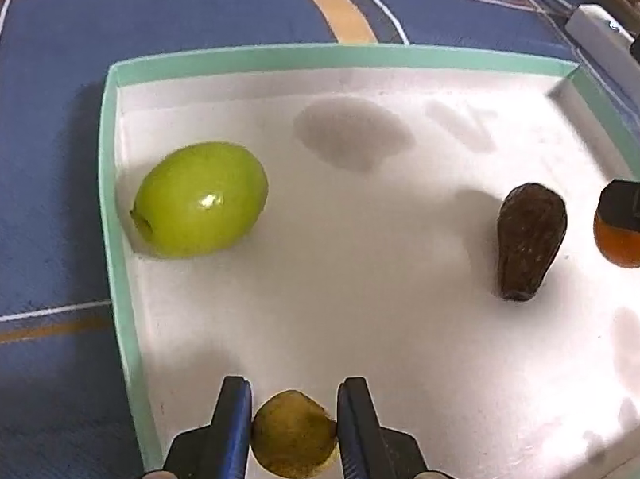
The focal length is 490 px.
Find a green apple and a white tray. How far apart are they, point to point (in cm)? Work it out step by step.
Green apple: pixel (202, 195), depth ≈ 15.8 cm
White tray: pixel (392, 156), depth ≈ 22.6 cm
Gap across the image ≈ 8.3 cm
Depth gap = 22.6 - 15.8 = 6.8 cm
Distance = sqrt(gap across the image^2 + depth gap^2) = sqrt(8.3^2 + 6.8^2) = 10.7 cm
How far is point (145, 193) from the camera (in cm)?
15.7
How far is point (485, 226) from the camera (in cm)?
21.7
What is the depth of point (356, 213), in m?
0.21
